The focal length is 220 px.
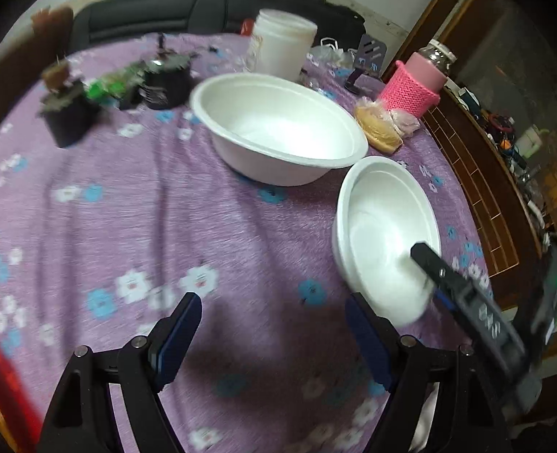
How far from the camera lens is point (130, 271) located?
5.04 inches

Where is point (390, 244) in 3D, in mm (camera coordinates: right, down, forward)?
(106, 16, 191)

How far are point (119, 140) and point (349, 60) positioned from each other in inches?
40.67

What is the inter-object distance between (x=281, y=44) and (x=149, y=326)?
322 mm

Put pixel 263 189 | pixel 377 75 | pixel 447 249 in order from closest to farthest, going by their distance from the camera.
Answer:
pixel 263 189 < pixel 447 249 < pixel 377 75

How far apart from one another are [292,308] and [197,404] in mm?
97

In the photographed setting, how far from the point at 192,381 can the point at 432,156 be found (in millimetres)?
454

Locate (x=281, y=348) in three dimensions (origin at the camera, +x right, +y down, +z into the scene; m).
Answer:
(0.002, 0.083, 0.137)

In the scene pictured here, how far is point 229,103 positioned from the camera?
0.607 ft

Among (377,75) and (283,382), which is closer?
(283,382)

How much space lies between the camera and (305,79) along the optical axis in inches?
11.80

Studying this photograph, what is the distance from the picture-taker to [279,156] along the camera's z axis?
0.124m

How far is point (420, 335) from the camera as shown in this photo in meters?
0.173

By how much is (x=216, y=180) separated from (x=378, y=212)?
5.79 inches

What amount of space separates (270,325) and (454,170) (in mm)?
997

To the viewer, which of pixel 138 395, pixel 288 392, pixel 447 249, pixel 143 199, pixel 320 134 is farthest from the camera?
pixel 447 249

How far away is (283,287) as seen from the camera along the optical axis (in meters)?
0.156

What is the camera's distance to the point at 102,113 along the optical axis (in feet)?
0.582

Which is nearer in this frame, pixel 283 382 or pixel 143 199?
pixel 283 382

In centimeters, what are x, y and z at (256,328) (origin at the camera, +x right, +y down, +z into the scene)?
(-1.4, 6.8, 13.9)

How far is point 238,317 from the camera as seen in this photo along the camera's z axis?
0.139m

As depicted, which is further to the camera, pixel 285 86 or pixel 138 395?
pixel 285 86

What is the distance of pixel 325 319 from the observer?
0.511 feet
